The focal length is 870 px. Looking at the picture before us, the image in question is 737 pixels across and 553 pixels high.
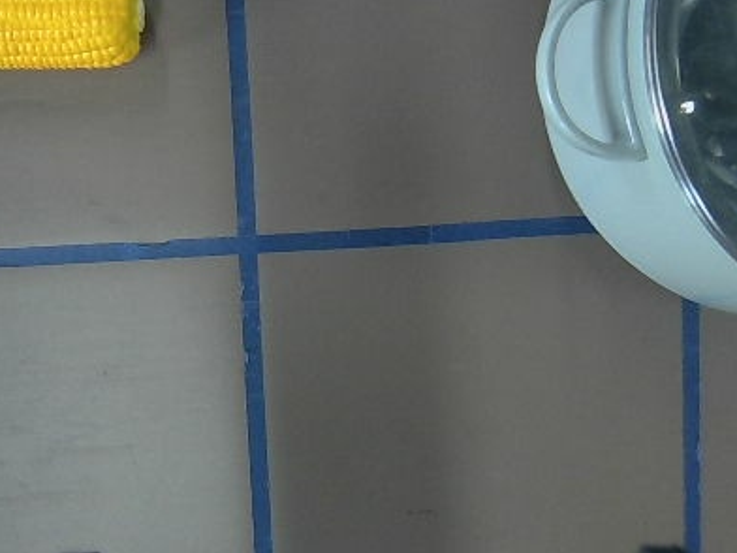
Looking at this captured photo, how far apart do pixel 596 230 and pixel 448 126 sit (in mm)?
98

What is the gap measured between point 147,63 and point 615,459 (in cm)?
33.1

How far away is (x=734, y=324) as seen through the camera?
0.495 meters

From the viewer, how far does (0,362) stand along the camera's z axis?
0.445m

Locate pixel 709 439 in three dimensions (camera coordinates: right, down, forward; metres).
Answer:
(0.188, 0.090, 0.500)

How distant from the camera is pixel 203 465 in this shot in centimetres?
46.4

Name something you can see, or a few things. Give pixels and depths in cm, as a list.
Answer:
- pot (628,181): 37.9 cm

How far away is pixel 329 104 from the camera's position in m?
0.454

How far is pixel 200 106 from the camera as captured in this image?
17.54 inches

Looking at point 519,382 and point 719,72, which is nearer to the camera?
point 719,72

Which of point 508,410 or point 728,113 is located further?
point 508,410

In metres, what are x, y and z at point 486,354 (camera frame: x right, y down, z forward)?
(0.063, 0.042, 0.479)

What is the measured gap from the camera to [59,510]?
0.457m

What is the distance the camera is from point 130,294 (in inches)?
17.73

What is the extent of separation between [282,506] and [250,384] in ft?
0.228

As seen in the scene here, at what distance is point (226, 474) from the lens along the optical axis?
467mm

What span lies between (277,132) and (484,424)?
193mm
